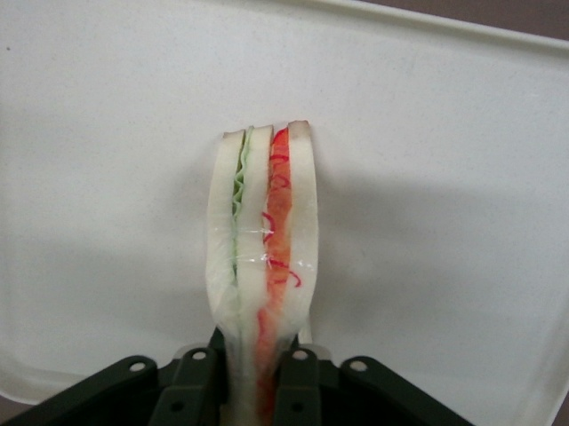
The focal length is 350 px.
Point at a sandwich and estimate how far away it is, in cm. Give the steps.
Position in the image: (261, 240)
Edge pixels: (205, 272), (316, 274)
Size in the image = sqrt((316 - 205)**2 + (274 - 272)**2) = 111 px
Actual size ~ 4.3 cm
Distance from the camera = focal length * actual size / size in the image = 350 * 4.3 / 111 = 13.6 cm
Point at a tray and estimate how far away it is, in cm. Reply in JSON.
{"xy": [445, 177], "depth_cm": 19.3}
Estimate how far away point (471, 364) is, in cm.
22.7
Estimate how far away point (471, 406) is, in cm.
23.7
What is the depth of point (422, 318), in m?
0.218
